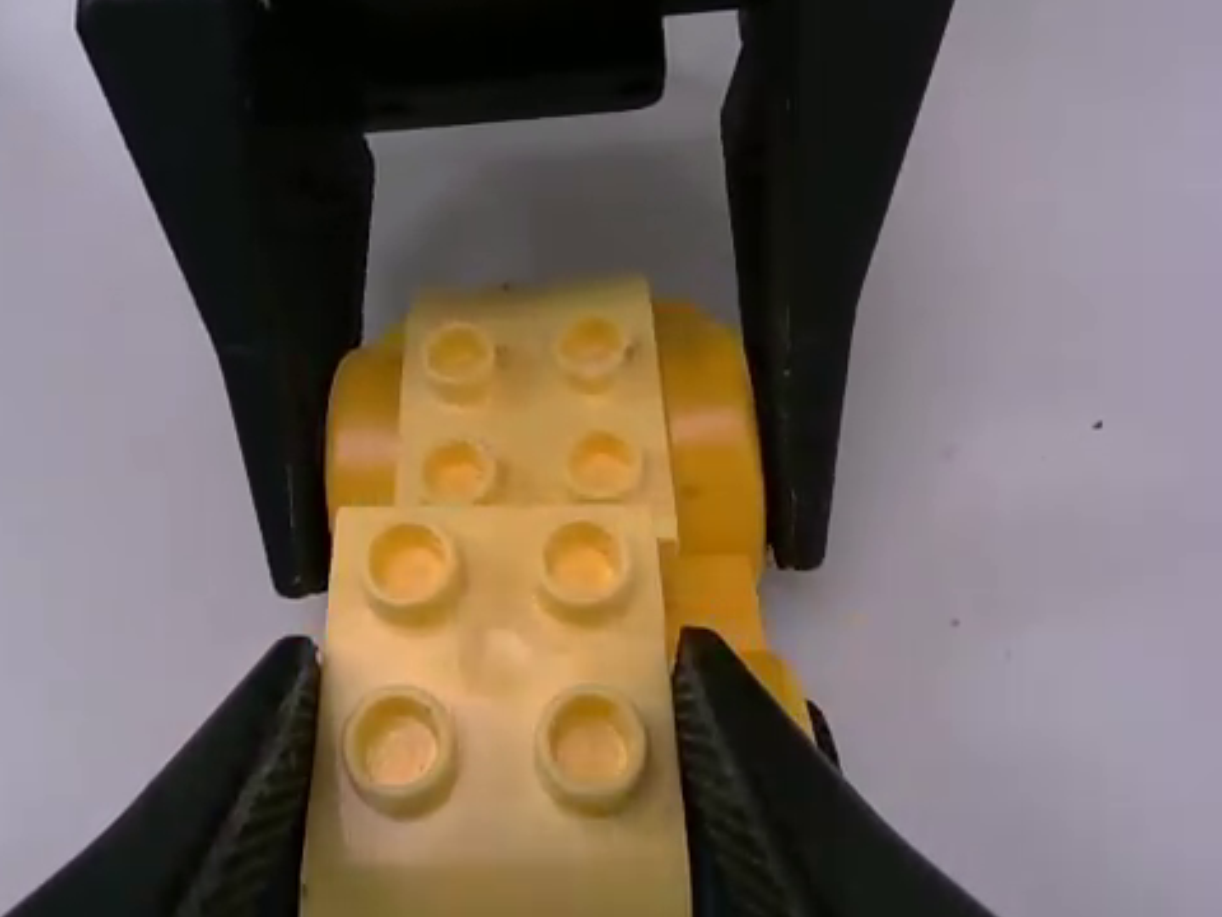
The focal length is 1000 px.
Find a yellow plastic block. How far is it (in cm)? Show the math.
Location: (495, 785)
Opposite edges: (319, 714), (670, 714)
Size in the image = 670 - 319 = 351 px
Physical size ≈ 3.1 cm
Distance from the camera = focal length · physical size / size in the image = 1000 · 3.1 / 351 = 8.8 cm
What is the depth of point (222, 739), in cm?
7.1
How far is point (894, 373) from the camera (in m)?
0.159
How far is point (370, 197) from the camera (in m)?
0.162
